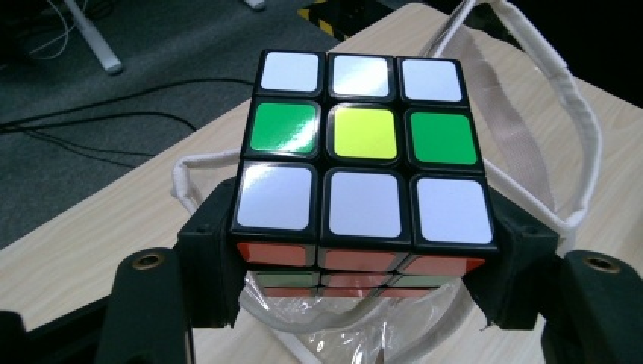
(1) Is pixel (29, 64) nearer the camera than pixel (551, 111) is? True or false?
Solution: false
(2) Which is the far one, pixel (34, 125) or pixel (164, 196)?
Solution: pixel (34, 125)
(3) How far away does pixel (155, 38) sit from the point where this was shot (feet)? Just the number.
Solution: 5.1
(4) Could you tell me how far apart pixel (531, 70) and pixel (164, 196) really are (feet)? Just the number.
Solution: 1.7
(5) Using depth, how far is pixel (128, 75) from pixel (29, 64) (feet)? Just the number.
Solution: 1.6
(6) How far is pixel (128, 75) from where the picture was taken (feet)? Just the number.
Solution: 4.6
